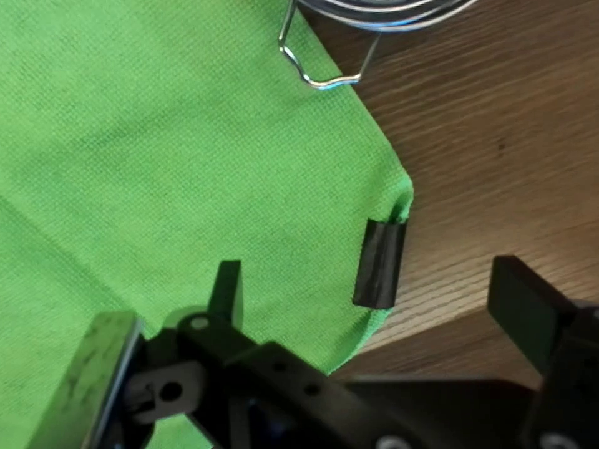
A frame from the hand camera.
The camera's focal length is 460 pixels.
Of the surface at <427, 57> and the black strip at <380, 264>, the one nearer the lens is the surface at <427, 57>.
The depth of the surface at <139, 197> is 0.212 m.
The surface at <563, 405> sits 0.078 m from the camera.
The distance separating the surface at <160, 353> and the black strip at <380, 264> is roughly 0.145 m.
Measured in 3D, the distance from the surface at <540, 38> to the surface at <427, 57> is 0.050 m.
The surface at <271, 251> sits 0.230 m from the camera.
